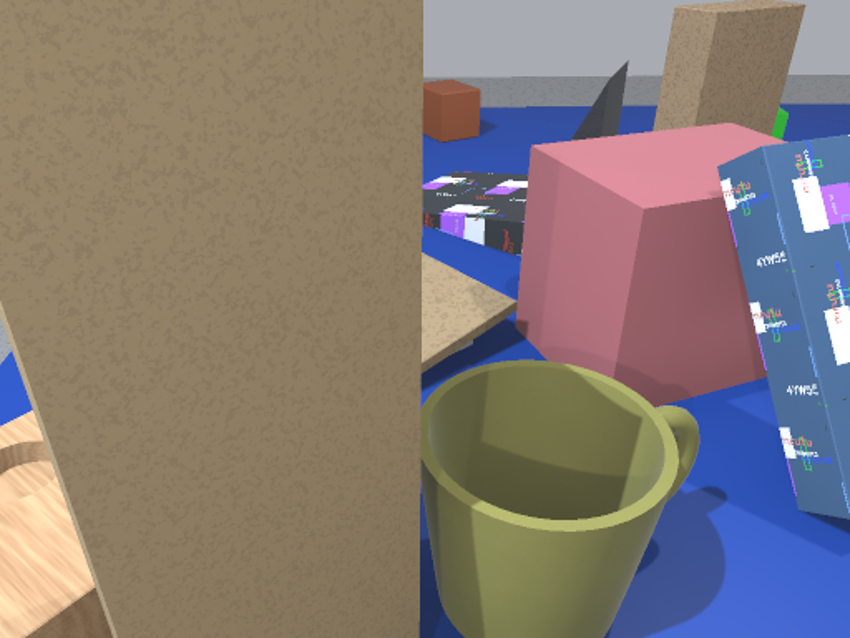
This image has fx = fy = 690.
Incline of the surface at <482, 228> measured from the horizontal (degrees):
89 deg
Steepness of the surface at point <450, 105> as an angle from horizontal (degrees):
90 deg
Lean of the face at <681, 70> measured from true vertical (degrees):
0 deg
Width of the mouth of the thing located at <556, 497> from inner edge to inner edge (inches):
2.9 inches
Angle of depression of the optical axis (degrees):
31 deg
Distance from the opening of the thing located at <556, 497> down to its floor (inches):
2.7 inches
